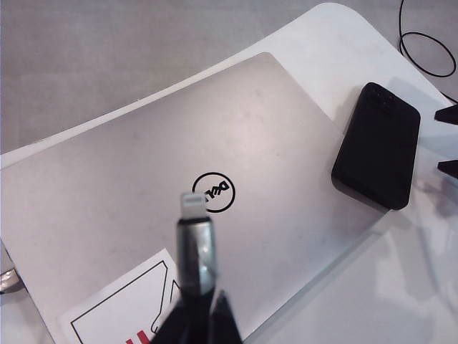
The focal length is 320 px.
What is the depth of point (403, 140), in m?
0.383
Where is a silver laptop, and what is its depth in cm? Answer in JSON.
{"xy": [91, 204], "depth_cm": 27.6}
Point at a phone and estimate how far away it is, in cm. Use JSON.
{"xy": [376, 158], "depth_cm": 34.5}
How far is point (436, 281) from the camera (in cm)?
32.8
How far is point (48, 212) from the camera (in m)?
0.266
